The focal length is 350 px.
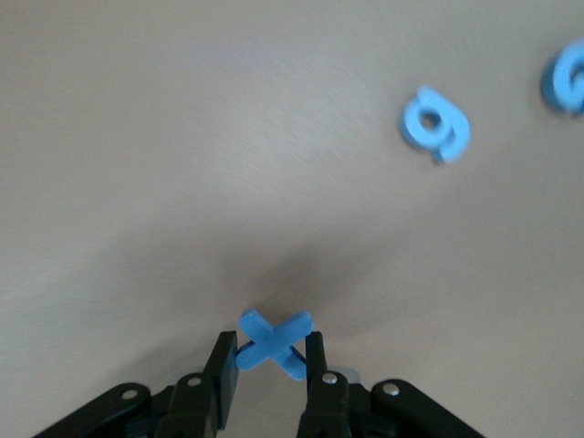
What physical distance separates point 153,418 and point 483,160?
0.170 meters

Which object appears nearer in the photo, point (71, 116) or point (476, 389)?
point (71, 116)

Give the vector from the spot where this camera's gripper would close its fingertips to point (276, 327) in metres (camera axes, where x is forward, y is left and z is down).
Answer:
(-0.013, -0.003, -0.014)

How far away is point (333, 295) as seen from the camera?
0.167 metres

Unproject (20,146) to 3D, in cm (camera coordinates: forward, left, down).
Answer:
(15.4, 12.1, -3.3)

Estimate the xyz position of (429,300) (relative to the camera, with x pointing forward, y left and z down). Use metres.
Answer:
(0.170, -0.065, 0.039)

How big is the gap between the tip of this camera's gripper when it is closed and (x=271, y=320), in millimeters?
13

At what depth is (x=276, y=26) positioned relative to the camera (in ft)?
0.512

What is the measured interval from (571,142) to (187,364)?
8.32 inches

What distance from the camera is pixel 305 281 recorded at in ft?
0.544

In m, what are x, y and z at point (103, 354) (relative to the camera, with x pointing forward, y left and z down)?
(0.163, 0.089, 0.063)

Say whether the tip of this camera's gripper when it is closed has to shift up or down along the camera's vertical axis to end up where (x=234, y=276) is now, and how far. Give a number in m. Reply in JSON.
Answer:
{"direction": "up", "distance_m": 0.034}

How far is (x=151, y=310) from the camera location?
0.163 metres

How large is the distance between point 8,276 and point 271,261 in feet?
0.390

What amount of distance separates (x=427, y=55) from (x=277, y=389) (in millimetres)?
172

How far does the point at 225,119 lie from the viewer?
158 millimetres

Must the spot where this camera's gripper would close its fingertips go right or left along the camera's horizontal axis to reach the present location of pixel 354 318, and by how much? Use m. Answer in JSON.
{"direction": "right", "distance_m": 0.040}

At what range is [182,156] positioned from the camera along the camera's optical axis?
158mm

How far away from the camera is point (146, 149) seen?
0.516ft

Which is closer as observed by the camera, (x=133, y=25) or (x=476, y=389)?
(x=133, y=25)

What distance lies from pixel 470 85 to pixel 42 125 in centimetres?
19.4

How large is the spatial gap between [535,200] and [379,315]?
93 mm

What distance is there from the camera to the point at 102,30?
15.2cm

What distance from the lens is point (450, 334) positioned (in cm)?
17.2
